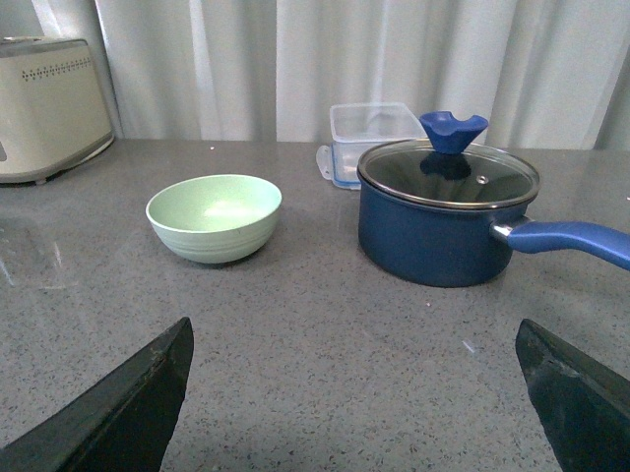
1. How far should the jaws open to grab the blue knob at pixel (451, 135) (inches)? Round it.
Around 2 inches, I'd say.
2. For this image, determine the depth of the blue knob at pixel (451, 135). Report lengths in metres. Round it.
That's 0.34 metres.
